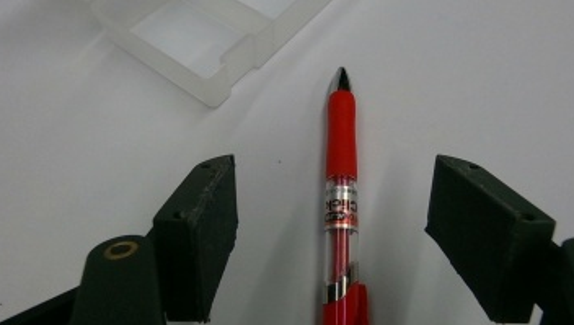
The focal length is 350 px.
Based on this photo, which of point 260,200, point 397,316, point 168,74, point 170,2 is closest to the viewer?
point 397,316

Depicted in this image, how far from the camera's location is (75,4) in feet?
0.623

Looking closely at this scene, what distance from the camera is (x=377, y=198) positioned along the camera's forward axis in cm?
13.3

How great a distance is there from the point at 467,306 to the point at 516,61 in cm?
11.8

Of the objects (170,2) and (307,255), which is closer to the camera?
(307,255)

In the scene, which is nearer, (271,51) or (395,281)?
(395,281)

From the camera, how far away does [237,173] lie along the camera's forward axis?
0.140m

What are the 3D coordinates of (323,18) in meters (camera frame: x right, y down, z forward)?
(0.019, -0.074, 0.179)

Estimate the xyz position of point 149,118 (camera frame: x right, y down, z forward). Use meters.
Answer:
(-0.059, -0.019, 0.154)

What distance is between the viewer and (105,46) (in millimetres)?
174

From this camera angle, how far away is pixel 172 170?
142 millimetres

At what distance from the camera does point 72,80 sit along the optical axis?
0.540 feet

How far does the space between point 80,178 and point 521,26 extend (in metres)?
0.217

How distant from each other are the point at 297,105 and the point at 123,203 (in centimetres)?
8.0

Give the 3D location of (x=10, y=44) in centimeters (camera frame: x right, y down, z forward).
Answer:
(-13.6, -5.8, 17.7)

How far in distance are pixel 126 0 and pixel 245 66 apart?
0.085 metres

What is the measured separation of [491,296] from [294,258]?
0.218ft

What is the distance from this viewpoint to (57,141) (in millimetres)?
150

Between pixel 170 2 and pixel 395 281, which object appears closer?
pixel 395 281

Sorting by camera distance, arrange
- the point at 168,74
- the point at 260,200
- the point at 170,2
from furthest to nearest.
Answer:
the point at 170,2, the point at 168,74, the point at 260,200

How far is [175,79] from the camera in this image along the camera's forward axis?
0.518 ft

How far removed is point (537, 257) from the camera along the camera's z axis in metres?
0.065

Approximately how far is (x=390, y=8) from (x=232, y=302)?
0.523 ft
